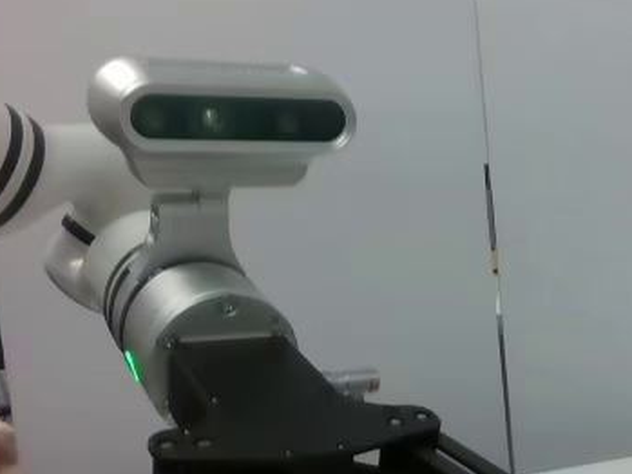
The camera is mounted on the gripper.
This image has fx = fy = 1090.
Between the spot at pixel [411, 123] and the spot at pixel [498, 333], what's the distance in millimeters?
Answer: Best guess: 192 mm.
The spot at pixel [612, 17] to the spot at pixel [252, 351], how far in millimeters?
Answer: Just about 583 mm.
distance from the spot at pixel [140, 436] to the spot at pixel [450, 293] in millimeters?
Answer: Roughly 286 mm in a straight line.
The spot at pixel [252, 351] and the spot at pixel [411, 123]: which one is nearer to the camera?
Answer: the spot at pixel [252, 351]
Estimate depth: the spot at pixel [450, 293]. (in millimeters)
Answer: Estimated at 919 mm.
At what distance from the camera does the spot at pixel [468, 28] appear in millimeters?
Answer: Roughly 901 mm from the viewpoint.
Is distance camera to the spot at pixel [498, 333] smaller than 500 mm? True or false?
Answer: False
